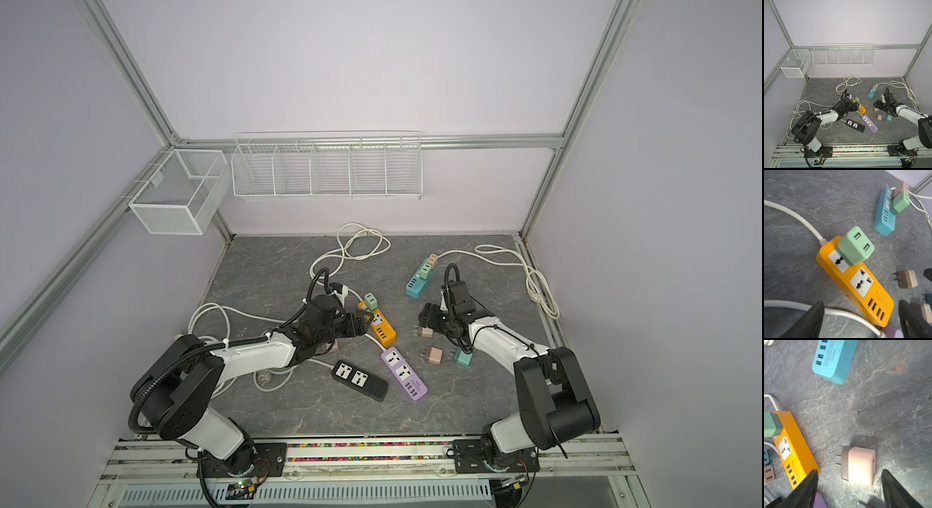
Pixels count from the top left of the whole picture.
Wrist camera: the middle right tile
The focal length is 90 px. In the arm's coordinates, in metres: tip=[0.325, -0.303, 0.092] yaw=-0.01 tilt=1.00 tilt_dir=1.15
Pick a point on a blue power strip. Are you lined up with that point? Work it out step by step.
Blue power strip: at (883, 218)
Where the gripper would land if lowered straight down: (833, 303)
Gap right in the image ~ 0.099 m
Gap up in the image ~ 0.184 m
Image right, in the arm's axes = (cos(yaw), sin(yaw)) = (cos(-0.01), sin(-0.01)) = (1.000, -0.010)
Image up, in the arm's axes = (-sin(yaw), cos(yaw)) = (0.010, 1.000)
Move = gap right * image right + gap up * image up = 0.099 * (1.000, -0.010) + 0.184 * (0.010, 1.000) = (0.101, 0.183) m
Goal = tip + move = (0.325, -0.303) + (0.101, 0.183) = (0.426, -0.120) m
Length of the move = sqrt(0.101**2 + 0.183**2) = 0.209 m
Lined up (within 0.02 m)? 0.209 >= 0.02, so no
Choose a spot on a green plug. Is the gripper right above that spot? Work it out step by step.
Green plug: at (854, 247)
Where the gripper would land if lowered straight down: (833, 303)
Gap right in the image ~ -0.006 m (as if seen from straight overhead; perspective puts the point's pixel right of the landing spot)
Gap up in the image ~ 0.062 m
Image right, in the arm's axes = (cos(yaw), sin(yaw)) = (cos(-0.01), sin(-0.01)) = (1.000, -0.010)
Image up, in the arm's axes = (-sin(yaw), cos(yaw)) = (0.010, 1.000)
Move = gap right * image right + gap up * image up = -0.006 * (1.000, -0.010) + 0.062 * (0.010, 1.000) = (-0.005, 0.062) m
Goal = tip + move = (0.325, -0.303) + (-0.005, 0.062) = (0.320, -0.241) m
Length of the move = sqrt((-0.005)**2 + 0.062**2) = 0.062 m
Lined up (within 0.02 m)? 0.062 >= 0.02, so no
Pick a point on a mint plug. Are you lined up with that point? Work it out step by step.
Mint plug: at (900, 202)
Where the gripper would land if lowered straight down: (833, 303)
Gap right in the image ~ 0.129 m
Gap up in the image ~ 0.217 m
Image right, in the arm's axes = (cos(yaw), sin(yaw)) = (cos(-0.01), sin(-0.01)) = (1.000, -0.010)
Image up, in the arm's axes = (-sin(yaw), cos(yaw)) = (0.010, 1.000)
Move = gap right * image right + gap up * image up = 0.129 * (1.000, -0.010) + 0.217 * (0.010, 1.000) = (0.131, 0.216) m
Goal = tip + move = (0.325, -0.303) + (0.131, 0.216) = (0.456, -0.087) m
Length of the move = sqrt(0.131**2 + 0.216**2) = 0.253 m
Lined up (within 0.02 m)? 0.253 >= 0.02, so no
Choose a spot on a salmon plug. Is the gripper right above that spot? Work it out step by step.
Salmon plug: at (901, 188)
Where the gripper would land if lowered straight down: (833, 303)
Gap right in the image ~ 0.138 m
Gap up in the image ~ 0.268 m
Image right, in the arm's axes = (cos(yaw), sin(yaw)) = (cos(-0.01), sin(-0.01)) = (1.000, -0.010)
Image up, in the arm's axes = (-sin(yaw), cos(yaw)) = (0.010, 1.000)
Move = gap right * image right + gap up * image up = 0.138 * (1.000, -0.010) + 0.268 * (0.010, 1.000) = (0.141, 0.267) m
Goal = tip + move = (0.325, -0.303) + (0.141, 0.267) = (0.466, -0.036) m
Length of the move = sqrt(0.141**2 + 0.267**2) = 0.302 m
Lined up (within 0.02 m)? 0.302 >= 0.02, so no
